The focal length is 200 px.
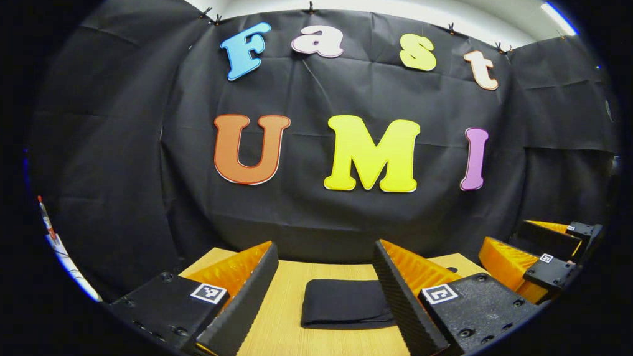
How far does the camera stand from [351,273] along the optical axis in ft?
2.203

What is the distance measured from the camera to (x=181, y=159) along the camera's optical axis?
0.711 meters

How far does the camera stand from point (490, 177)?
67.8 centimetres

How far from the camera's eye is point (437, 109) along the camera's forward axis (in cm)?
66.6

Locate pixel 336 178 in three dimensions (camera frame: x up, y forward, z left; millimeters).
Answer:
(-4, 691, -69)

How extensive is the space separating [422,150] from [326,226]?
0.493 metres

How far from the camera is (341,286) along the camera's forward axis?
55.6cm

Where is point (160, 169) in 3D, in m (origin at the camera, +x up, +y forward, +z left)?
(0.025, 0.694, 0.705)

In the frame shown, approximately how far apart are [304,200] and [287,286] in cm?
34.8

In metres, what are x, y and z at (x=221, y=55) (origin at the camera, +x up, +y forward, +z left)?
(0.673, 0.728, 0.493)

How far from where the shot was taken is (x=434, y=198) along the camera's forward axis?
693 mm

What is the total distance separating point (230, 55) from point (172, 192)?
2.593ft

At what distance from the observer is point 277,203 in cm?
72.0

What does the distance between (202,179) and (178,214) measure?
251 mm

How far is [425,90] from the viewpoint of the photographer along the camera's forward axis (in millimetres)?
664

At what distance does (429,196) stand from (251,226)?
2.314 ft

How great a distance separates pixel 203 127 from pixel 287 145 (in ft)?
1.311

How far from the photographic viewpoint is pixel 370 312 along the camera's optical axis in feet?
1.355
